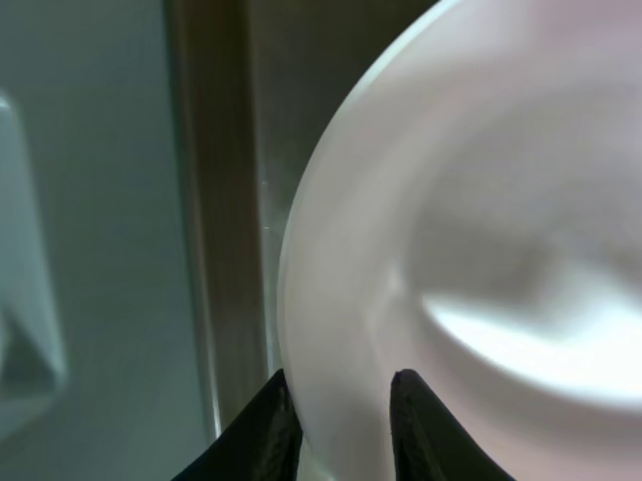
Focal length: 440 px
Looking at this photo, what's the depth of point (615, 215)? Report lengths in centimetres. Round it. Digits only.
10
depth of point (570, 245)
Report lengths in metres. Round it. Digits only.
0.10
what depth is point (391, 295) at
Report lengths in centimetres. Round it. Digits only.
11
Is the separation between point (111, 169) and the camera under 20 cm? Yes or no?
yes
